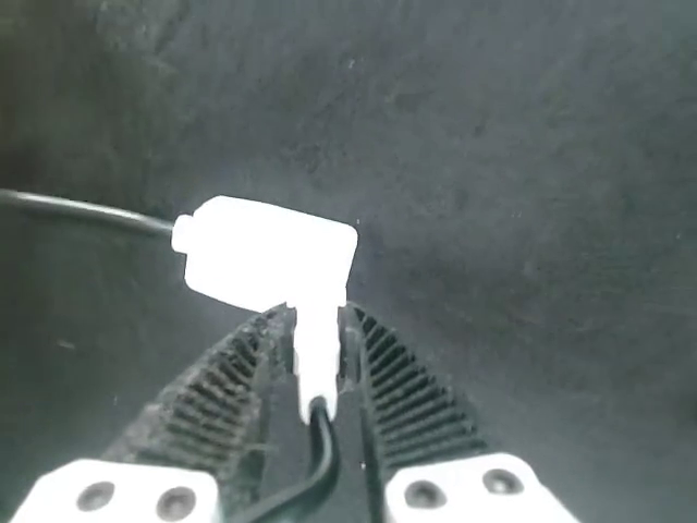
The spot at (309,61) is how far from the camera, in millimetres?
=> roughly 143 millimetres
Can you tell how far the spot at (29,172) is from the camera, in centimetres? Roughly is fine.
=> roughly 16 centimetres
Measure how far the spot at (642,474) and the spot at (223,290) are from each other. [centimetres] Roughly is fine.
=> roughly 18 centimetres
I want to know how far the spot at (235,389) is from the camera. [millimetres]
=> roughly 96 millimetres
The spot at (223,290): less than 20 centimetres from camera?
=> yep
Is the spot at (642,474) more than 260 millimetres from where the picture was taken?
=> nope
